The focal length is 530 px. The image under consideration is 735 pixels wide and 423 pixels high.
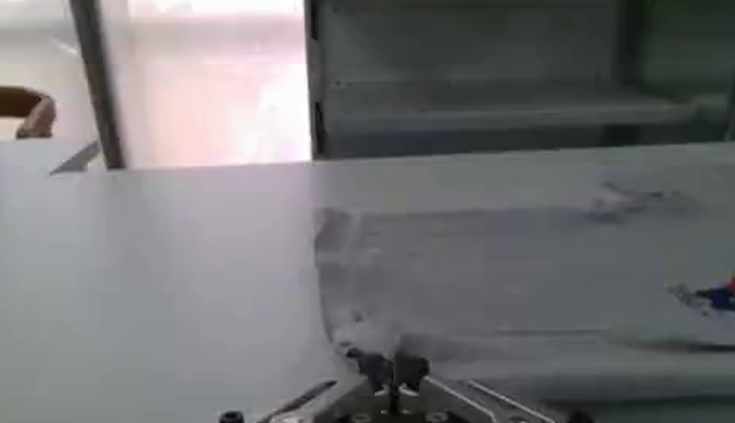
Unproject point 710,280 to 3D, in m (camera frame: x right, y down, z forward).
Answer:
(0.241, 0.048, 0.370)

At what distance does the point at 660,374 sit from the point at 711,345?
0.180 ft

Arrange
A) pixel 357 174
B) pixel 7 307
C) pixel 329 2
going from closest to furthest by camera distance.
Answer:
pixel 7 307, pixel 357 174, pixel 329 2

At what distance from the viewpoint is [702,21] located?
127.9 centimetres

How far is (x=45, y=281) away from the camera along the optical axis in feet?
1.34

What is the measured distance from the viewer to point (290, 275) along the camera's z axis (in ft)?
1.35

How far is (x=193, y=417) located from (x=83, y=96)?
1.73 m

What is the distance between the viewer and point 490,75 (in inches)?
62.14

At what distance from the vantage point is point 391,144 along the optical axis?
62.19 inches

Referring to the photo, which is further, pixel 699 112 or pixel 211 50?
pixel 211 50

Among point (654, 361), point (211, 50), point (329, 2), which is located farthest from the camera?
point (211, 50)

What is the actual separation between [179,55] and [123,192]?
3.988ft

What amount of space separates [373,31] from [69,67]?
987mm

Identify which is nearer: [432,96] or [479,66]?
[432,96]

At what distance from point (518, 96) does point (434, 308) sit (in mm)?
1159

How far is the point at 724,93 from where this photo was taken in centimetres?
122.3

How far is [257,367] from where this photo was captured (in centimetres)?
30.9

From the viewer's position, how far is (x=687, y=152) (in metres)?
0.72

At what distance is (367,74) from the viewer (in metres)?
1.54

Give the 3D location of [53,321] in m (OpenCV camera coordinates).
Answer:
(-0.219, 0.077, 0.356)

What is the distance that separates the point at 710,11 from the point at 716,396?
1.27m

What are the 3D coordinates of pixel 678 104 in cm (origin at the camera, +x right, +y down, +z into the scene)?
(76.3, -26.1, 131.4)
